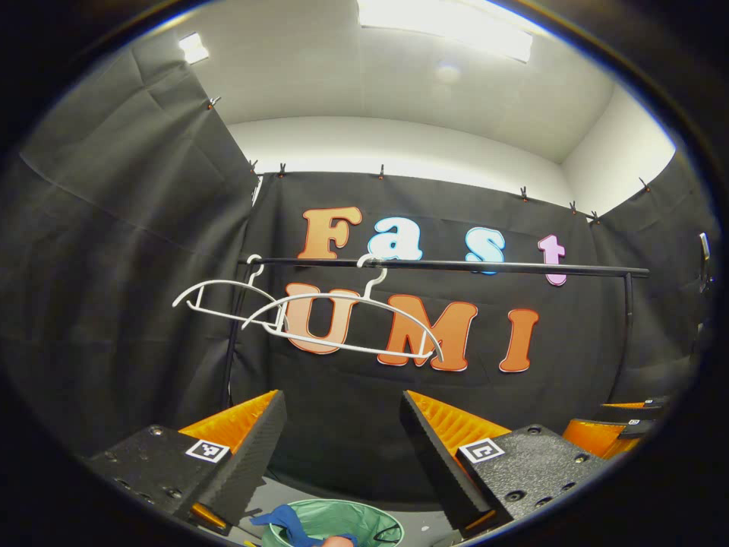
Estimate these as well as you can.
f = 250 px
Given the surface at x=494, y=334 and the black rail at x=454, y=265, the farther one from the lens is the surface at x=494, y=334.
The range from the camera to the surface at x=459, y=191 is 106.3 cm.
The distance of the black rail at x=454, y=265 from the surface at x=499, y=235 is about 75.1 cm.
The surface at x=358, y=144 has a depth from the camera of 176.8 cm.
